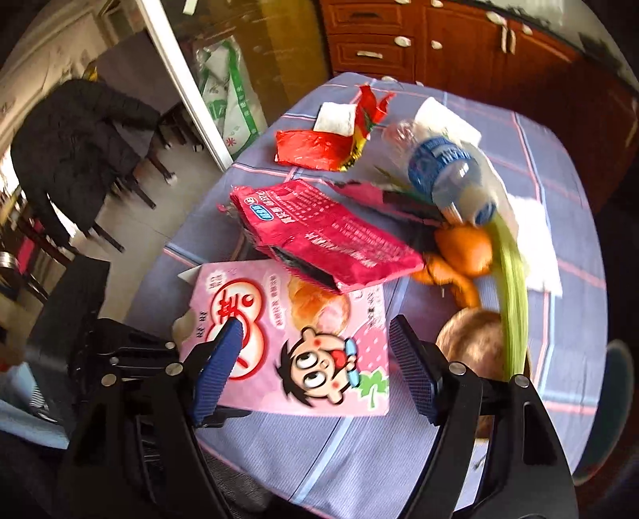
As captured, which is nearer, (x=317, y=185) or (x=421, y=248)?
(x=421, y=248)

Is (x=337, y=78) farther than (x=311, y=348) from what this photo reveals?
Yes

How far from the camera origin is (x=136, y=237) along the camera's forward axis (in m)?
1.126

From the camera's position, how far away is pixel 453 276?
17.9 centimetres

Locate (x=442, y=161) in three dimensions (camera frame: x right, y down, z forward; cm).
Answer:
(10.8, -8.3, 18.0)

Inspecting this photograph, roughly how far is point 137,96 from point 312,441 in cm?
137.0

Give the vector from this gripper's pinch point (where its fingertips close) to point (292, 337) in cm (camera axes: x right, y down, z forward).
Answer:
(-1.7, 1.6, 3.1)

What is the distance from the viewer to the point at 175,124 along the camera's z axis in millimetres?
1323

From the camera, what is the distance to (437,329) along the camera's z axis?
188 mm

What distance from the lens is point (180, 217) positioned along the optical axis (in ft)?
3.612

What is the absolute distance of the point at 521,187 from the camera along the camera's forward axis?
0.804 feet

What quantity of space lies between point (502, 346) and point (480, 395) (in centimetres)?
14.6

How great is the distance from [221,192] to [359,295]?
10.16 inches

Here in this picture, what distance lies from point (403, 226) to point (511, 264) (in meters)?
0.121

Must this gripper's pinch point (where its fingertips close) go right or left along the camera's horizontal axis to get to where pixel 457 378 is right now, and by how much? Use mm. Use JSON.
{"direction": "right", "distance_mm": 48}

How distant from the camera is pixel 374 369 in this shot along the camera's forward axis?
0.464ft

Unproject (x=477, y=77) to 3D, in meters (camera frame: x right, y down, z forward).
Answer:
(0.706, -0.791, 0.675)

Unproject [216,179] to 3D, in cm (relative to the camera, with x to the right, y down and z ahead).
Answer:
(-52.4, -42.1, 118.0)

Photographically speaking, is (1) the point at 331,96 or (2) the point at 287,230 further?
(1) the point at 331,96

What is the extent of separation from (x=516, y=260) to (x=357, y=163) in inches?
8.97

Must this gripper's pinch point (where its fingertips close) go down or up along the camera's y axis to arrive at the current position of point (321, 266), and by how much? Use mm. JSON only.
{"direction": "up", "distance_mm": 32}

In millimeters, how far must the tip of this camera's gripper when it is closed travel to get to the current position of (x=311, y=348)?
34

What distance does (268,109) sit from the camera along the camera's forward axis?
94.4cm

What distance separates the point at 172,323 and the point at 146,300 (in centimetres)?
6.4

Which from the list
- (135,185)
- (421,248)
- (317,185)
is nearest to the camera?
(421,248)

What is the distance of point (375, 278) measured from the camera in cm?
14.1

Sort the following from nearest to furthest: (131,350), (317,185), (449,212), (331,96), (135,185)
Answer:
(131,350)
(449,212)
(317,185)
(331,96)
(135,185)
